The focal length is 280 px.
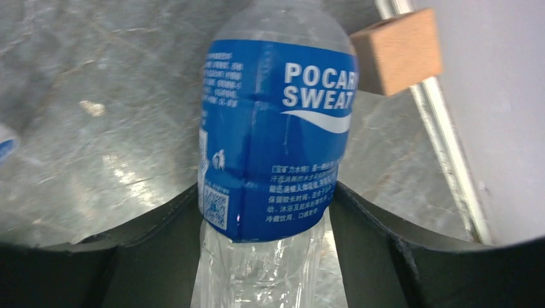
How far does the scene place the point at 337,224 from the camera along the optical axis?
127 millimetres

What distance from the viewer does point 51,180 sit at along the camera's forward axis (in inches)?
5.61

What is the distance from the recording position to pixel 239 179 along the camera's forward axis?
0.296ft

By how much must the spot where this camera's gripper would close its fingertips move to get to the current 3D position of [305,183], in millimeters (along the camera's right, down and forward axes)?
(13, -7, -55)

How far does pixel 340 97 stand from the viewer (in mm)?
92

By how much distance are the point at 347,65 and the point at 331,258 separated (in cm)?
14.3

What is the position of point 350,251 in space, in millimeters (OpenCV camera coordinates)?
(31, 37, 107)

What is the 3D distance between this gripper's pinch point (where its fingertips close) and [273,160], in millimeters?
63

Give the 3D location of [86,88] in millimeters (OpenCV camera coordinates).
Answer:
(-89, -32, 132)

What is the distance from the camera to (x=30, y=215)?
0.480 feet

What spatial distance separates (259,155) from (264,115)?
0.041 feet

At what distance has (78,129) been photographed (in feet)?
0.451

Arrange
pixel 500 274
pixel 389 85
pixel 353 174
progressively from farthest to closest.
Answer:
pixel 353 174 → pixel 389 85 → pixel 500 274

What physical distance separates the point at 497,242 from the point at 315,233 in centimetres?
21.5

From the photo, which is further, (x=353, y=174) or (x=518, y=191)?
(x=518, y=191)

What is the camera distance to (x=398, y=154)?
17.4 centimetres

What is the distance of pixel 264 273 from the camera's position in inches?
7.26

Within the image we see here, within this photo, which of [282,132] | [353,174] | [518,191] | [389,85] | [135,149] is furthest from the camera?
[518,191]

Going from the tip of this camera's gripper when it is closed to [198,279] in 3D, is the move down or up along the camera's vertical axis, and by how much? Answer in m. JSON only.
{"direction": "down", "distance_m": 0.063}

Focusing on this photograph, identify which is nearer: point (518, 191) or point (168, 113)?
point (168, 113)

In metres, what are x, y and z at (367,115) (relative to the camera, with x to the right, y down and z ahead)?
(0.057, -0.023, 0.162)

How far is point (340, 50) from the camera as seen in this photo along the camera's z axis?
0.291 feet

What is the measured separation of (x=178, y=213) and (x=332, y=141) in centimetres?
6.0

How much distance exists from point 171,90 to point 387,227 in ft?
0.378

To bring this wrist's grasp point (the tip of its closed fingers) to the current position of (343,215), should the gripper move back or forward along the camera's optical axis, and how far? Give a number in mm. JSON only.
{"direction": "back", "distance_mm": 33}

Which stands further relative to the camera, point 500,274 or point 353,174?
point 353,174

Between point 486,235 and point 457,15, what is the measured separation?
227 millimetres
